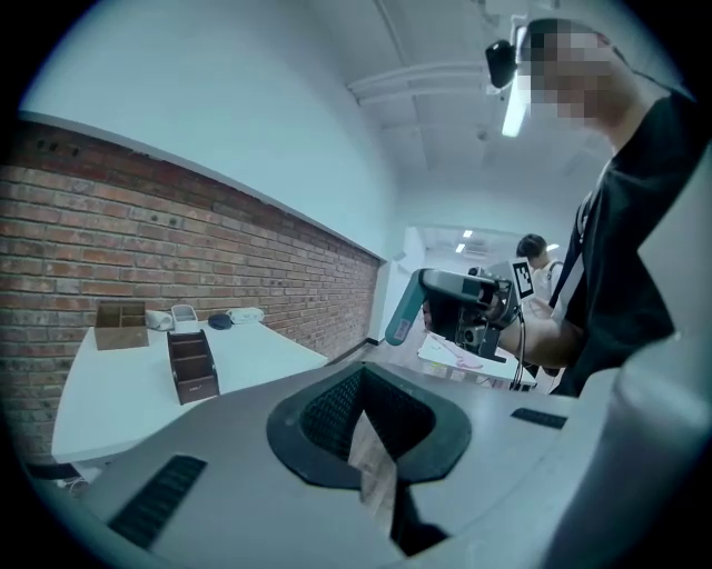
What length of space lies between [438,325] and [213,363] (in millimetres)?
481

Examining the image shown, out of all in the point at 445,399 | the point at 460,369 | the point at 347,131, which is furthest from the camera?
the point at 347,131

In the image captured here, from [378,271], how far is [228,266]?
213.4 cm

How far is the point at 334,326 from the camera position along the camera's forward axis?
1.720 m

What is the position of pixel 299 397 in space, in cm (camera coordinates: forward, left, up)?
(6.5, 2.6, -5.1)

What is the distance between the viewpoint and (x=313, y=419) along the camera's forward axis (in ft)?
0.201

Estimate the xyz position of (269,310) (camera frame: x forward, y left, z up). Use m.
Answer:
(1.000, 0.559, -0.177)

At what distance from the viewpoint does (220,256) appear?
0.687 meters

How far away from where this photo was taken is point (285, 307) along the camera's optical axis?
1113mm

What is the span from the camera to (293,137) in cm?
74.3

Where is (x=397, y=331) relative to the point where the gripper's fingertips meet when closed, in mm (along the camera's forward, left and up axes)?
(79, -39, -4)

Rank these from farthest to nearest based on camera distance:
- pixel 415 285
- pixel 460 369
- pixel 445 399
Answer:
pixel 460 369
pixel 415 285
pixel 445 399

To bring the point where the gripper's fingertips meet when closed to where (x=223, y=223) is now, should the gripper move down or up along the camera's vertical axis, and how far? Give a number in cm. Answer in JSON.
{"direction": "up", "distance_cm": 34.2}

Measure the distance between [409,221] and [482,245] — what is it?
10.881 ft

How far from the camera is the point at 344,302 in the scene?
1840mm

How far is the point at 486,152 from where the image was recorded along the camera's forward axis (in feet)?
5.543

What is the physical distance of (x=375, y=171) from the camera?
5.585 ft

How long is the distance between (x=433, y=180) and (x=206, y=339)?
3129mm

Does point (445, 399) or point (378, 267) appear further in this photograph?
point (378, 267)

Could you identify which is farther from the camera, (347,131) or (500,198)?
(500,198)

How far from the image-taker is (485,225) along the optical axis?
1.959 meters

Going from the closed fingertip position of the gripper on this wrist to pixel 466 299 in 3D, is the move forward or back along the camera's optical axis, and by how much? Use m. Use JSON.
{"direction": "forward", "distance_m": 0.078}

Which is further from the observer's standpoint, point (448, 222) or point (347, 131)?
point (448, 222)

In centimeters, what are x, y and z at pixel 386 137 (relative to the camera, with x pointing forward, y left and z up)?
(183.0, -39.9, 197.7)

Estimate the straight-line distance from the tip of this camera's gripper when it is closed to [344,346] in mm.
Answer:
2025

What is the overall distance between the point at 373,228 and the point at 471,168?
203.4 centimetres

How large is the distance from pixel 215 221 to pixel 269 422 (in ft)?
3.044
